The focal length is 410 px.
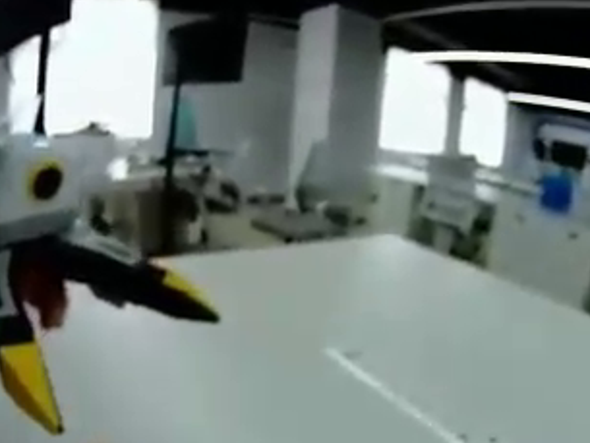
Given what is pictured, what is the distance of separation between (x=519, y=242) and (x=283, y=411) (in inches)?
99.26

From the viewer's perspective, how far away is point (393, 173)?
3.541 m

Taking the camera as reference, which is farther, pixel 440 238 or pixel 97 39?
pixel 97 39

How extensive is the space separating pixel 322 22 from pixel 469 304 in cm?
396.1

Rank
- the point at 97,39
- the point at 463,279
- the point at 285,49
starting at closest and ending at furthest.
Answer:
the point at 463,279 → the point at 97,39 → the point at 285,49

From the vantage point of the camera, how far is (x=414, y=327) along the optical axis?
63.7 cm

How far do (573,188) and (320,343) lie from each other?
320.6cm

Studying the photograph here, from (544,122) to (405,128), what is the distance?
1.853 m

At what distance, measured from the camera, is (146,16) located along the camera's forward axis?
356.4 centimetres

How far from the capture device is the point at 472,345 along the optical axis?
0.591 m

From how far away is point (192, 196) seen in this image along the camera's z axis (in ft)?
7.768

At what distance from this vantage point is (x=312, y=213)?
8.410 feet

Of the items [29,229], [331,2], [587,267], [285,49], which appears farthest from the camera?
[285,49]

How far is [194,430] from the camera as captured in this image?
1.198 feet

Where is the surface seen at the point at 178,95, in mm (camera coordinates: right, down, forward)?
(-574, -638, 1924)

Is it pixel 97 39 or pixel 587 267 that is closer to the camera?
pixel 587 267

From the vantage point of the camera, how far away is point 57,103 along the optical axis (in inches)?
128.11

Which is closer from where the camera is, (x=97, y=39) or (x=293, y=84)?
(x=97, y=39)

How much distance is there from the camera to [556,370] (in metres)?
0.517

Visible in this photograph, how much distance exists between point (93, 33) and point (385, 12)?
9.991 ft

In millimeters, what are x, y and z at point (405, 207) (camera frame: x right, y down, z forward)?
(884, -117, 3210)

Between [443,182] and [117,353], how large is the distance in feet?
9.495

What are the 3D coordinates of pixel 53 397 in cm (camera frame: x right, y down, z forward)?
(-11.2, 7.8, 15.2)
